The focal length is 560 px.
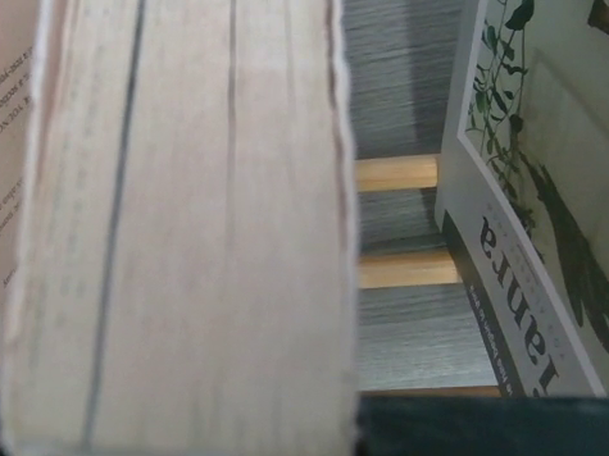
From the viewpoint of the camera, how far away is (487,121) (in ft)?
0.68

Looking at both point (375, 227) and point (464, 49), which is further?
point (375, 227)

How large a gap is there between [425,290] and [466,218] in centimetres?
7.6

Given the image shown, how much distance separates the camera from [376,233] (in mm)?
307

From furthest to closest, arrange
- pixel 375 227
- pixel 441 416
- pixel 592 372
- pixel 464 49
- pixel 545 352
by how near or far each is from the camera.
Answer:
pixel 375 227 > pixel 464 49 > pixel 545 352 > pixel 592 372 > pixel 441 416

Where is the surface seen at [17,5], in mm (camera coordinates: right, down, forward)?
(-66, -52, 120)

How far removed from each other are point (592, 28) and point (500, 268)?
95mm

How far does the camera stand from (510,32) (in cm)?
18.1

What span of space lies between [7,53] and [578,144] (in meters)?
0.14

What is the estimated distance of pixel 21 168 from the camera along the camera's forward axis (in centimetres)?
13.1

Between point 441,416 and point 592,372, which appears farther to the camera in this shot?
point 592,372

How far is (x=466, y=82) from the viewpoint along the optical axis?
0.720 ft

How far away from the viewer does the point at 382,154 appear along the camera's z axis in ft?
1.01

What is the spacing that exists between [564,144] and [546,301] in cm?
4.9

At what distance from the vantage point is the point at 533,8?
0.546 feet

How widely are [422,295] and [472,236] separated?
0.08 metres

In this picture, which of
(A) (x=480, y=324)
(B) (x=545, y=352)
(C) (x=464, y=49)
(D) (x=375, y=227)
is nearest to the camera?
(B) (x=545, y=352)

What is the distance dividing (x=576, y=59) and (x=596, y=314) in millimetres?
65

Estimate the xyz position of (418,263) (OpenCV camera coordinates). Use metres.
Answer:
(0.051, 0.017, 0.270)

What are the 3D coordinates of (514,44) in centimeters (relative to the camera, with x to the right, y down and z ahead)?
(6.2, -5.5, 18.0)

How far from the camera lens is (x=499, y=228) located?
21.3 centimetres

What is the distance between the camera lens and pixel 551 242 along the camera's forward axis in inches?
6.92

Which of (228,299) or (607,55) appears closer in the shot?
(228,299)
